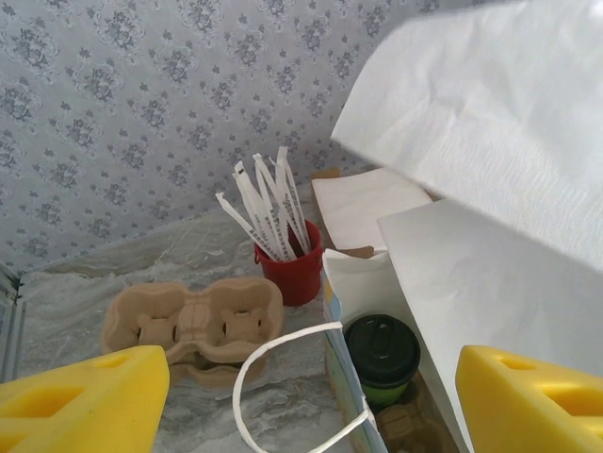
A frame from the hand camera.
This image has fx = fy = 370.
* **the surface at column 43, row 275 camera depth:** 68.9 centimeters
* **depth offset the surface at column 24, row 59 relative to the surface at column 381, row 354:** 8.9 centimeters
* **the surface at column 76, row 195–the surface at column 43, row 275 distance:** 17.5 centimeters
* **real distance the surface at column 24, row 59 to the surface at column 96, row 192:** 23.2 centimeters
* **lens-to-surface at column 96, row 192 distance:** 65.9 centimeters
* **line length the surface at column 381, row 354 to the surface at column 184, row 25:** 52.6 centimeters
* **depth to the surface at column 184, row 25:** 54.0 centimeters
